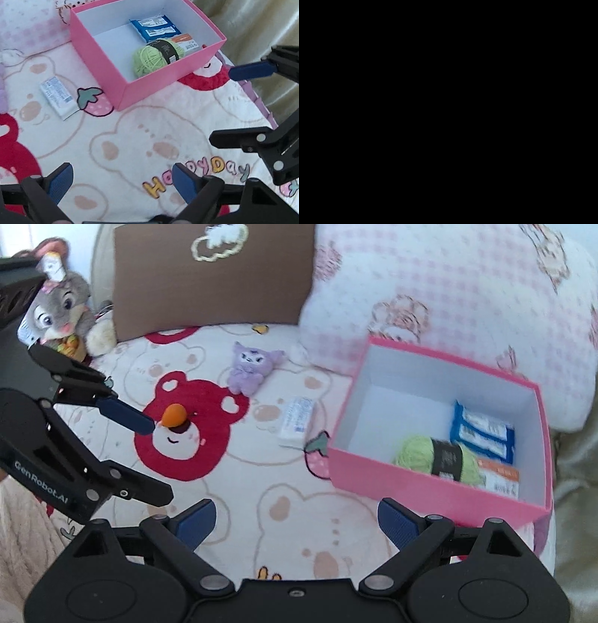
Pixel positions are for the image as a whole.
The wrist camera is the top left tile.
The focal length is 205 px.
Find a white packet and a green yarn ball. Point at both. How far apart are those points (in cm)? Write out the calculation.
White packet: at (58, 95), depth ≈ 38.1 cm
Green yarn ball: at (146, 59), depth ≈ 38.2 cm
Offset in the image plane ≈ 18.2 cm
Depth offset = 38.2 - 38.1 = 0.1 cm
Straight-line distance = √(offset in the image plane² + depth offset²) = √(18.2² + 0.1²) = 18.2 cm
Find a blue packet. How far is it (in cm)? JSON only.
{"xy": [154, 28], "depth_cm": 48.5}
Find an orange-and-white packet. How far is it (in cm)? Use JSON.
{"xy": [184, 43], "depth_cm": 46.8}
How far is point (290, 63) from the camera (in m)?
0.144
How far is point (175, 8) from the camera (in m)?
0.477
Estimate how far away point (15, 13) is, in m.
0.342
